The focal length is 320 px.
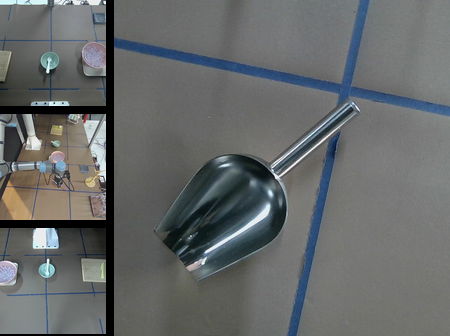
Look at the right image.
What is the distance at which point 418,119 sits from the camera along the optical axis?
334 millimetres

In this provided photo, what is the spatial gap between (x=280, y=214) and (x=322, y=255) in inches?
3.07

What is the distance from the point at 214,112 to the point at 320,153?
12.0 cm

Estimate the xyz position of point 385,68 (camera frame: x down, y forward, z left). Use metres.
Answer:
(-0.103, 0.332, -0.107)

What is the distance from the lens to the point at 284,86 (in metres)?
0.338

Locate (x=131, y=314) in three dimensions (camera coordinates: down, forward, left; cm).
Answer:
(16.0, 35.9, 16.5)

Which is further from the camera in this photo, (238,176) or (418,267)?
(418,267)

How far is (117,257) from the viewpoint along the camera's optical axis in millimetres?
356

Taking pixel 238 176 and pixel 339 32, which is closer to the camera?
pixel 238 176

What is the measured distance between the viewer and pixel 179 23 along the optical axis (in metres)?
0.339

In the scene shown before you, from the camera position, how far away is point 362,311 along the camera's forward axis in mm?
347

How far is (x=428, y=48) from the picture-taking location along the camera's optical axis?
1.080ft

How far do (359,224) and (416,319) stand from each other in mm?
121

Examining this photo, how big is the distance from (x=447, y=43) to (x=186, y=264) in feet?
1.164

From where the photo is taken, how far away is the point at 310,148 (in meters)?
0.292

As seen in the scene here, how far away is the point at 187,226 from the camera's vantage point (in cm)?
33.0

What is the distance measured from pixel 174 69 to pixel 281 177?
0.164 metres

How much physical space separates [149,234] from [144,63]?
18.3 cm

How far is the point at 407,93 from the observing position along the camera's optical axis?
33.3 centimetres

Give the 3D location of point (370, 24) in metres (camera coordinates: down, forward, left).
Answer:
(-0.148, 0.331, -0.091)
